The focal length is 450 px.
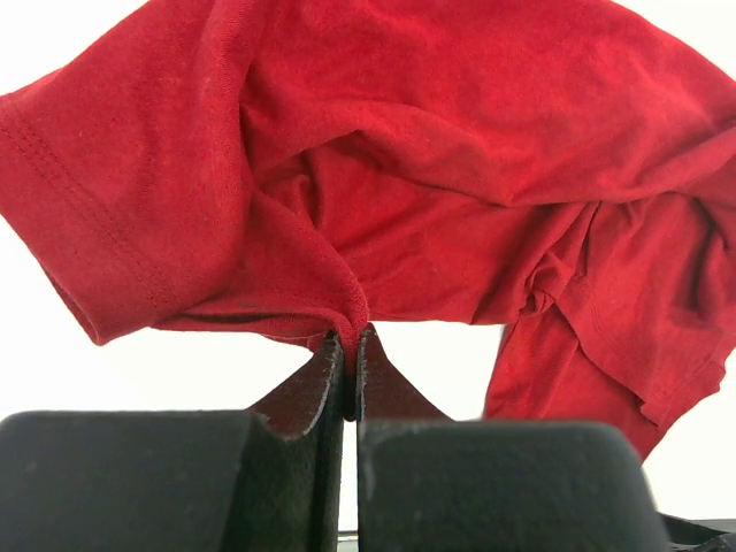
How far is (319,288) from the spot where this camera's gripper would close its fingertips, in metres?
0.03

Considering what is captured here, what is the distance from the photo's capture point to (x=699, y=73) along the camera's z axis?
0.26m

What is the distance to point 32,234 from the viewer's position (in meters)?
0.14

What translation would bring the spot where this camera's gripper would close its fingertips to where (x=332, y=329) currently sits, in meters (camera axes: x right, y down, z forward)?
(-0.006, -0.008, 0.002)

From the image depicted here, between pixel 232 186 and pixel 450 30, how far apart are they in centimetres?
14.6

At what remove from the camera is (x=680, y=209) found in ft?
0.98

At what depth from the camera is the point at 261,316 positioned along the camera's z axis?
0.17 metres

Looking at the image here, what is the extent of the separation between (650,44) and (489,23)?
0.10 metres

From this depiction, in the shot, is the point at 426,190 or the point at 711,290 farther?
the point at 711,290

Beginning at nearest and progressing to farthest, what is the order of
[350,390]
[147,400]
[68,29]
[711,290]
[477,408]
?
1. [350,390]
2. [68,29]
3. [147,400]
4. [477,408]
5. [711,290]

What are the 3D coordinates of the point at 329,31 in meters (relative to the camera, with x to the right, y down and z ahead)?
(-0.021, -0.111, 0.200)

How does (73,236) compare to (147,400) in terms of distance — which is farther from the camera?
(147,400)

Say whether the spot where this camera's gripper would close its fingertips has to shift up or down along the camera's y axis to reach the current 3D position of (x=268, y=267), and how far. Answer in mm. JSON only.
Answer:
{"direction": "up", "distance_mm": 29}

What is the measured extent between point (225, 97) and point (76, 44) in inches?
3.31

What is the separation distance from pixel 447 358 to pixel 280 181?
14.3 cm

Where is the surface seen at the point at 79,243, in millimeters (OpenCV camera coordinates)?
(-94, -12, 141)

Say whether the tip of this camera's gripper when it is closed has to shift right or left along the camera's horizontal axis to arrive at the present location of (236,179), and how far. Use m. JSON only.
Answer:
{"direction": "left", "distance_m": 0.040}

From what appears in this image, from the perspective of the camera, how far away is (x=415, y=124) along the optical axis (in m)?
0.21

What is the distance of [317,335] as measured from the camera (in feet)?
0.52

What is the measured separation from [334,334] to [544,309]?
17.2 cm

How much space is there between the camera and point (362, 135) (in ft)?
0.68

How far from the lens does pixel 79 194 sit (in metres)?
0.14

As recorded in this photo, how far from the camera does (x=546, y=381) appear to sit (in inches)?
11.51

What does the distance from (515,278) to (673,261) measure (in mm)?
135

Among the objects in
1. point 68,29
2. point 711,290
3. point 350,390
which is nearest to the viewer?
point 350,390

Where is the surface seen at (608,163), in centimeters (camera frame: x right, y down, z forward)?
(13.1, -6.5, 25.0)

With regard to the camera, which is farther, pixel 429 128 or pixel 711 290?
pixel 711 290
